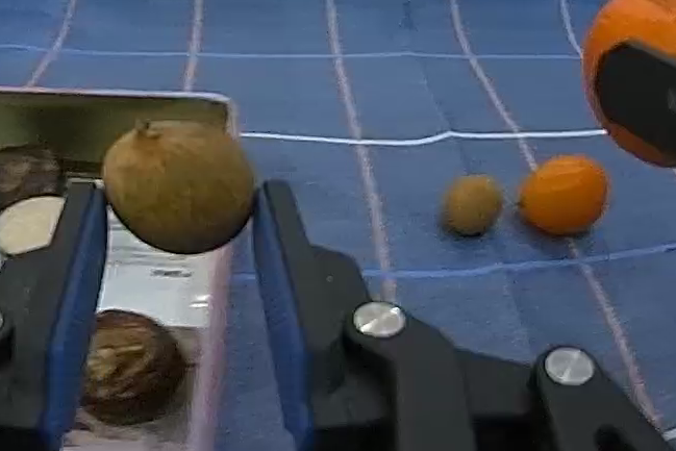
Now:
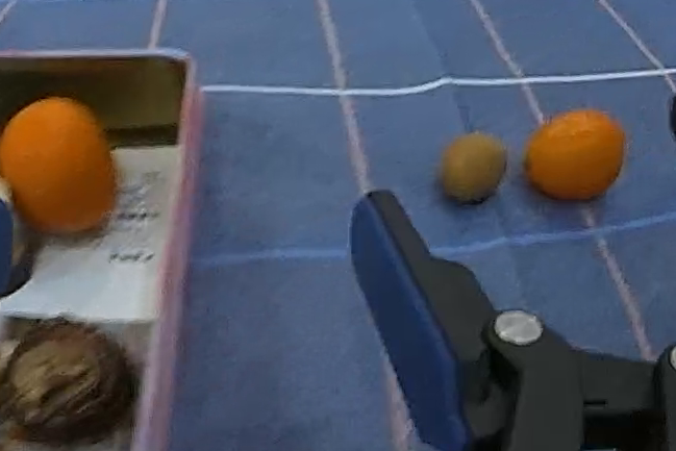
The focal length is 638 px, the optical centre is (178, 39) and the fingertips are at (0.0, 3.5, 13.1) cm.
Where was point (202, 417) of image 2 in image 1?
[242, 407]
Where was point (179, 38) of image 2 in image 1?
[210, 90]
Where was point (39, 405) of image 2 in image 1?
[108, 382]
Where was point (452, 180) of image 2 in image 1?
[454, 216]
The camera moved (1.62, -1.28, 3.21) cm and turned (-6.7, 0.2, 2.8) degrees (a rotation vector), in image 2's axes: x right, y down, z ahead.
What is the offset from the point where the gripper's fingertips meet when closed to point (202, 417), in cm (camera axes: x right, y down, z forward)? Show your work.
In image 1: (242, 407)
Lens distortion: noticeable, but triangulation still works here
Without the rotation = (242, 407) rotated by (6.7, -0.2, -2.8) degrees = (251, 310)
Parallax in y = 310 - 417 = -107 px
Pixels from centre = 310 - 39 = 271 px
Depth = (focal length · move down - pixels from centre · move ahead) / parallax = (638 · (-1.28) - 271 · 3.21) / (-107) = (-816.64 - 869.91) / (-107) = -1686.55 / (-107) = 15.8 cm
Right of the camera ≈ 0.7 cm
Down from the camera ≈ 10.7 cm
Offset = (right, down, depth) - fingertips = (0.7, 10.7, 15.8) - (0.0, 3.5, 13.1) = (0.7, 7.2, 2.7) cm
Between the fingers? no
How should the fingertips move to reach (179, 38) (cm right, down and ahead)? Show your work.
In image 1: (210, 90)
Lens distortion: small
Without the rotation = (210, 90) rotated by (6.7, -0.2, -2.8) degrees = (208, 14)
Parallax in x = 208 - 179 = 29 px
Pixels from centre = 208 - 178 = 30 px
Depth = (focal length · move right - pixels from centre · move ahead) / parallax = (638 · 1.62 - 30 · 3.21) / 29 = (1033.56 - 96.3) / 29 = 937.26 / 29 = 32.3 cm
Right of the camera = (x - centre x) · depth / focal length = (179 - 178) · 32.3 / 638 = 0.1 cm
Down from the camera = (y - centre y) · depth / focal length = (38 - 39) · 32.3 / 638 = -0.1 cm
Offset = (right, down, depth) - fingertips = (0.1, -0.1, 32.3) - (0.0, 3.5, 13.1) = (0.1, -3.6, 19.2) cm
Between the fingers? no
